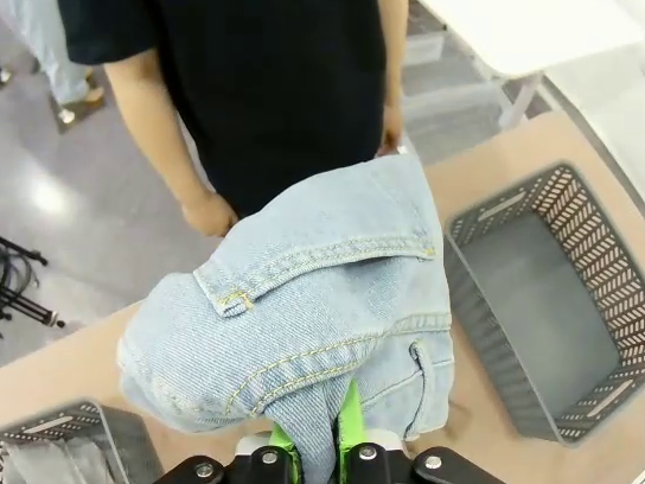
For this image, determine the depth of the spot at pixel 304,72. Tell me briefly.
Its depth is about 46.5 centimeters.
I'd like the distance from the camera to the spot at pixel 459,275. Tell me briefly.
The camera is 47.8 centimeters from the spot at pixel 459,275.
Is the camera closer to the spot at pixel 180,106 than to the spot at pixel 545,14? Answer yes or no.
yes
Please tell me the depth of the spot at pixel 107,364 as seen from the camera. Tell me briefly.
About 53.5 centimeters.
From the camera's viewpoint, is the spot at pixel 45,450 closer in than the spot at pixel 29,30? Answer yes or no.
yes
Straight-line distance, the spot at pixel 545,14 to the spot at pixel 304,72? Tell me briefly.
I'd say 70.7 centimeters.
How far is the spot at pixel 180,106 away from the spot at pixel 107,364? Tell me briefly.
~36.7 centimeters
